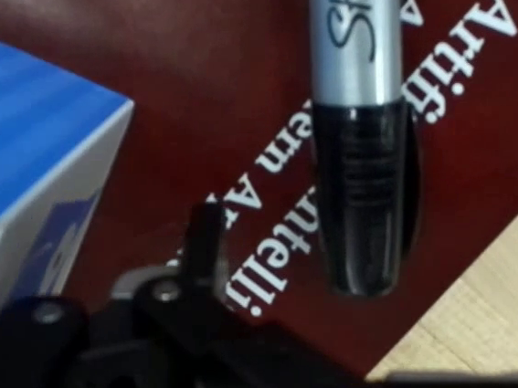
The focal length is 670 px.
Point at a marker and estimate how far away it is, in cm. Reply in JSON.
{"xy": [358, 246], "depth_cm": 16.1}
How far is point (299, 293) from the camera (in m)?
0.185
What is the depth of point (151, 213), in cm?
17.9
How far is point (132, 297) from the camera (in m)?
0.115
